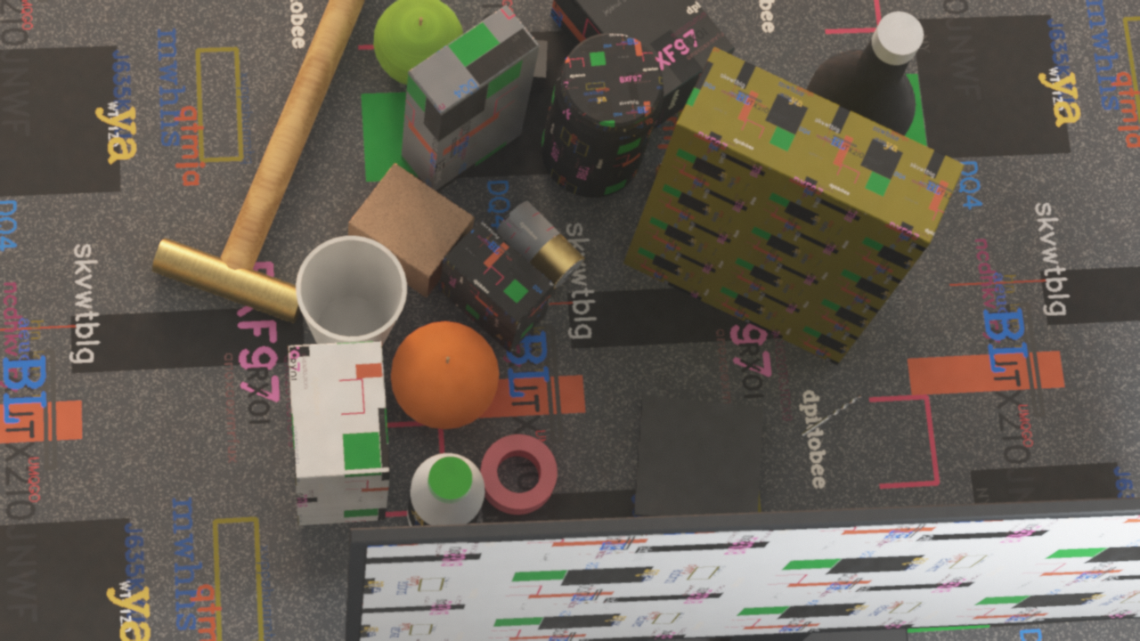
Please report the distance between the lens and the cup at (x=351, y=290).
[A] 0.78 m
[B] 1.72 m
B
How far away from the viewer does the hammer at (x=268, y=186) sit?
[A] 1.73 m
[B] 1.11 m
A
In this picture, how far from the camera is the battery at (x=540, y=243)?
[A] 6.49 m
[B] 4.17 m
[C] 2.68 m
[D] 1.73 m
D
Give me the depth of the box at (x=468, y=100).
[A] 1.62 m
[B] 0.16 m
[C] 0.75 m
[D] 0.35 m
A
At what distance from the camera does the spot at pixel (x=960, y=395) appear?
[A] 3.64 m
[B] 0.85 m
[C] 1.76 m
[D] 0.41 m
C
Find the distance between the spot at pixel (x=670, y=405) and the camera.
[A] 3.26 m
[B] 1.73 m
B
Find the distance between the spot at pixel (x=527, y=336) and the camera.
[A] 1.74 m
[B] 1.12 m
A
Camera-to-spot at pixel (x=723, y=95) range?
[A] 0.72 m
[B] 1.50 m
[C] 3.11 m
B
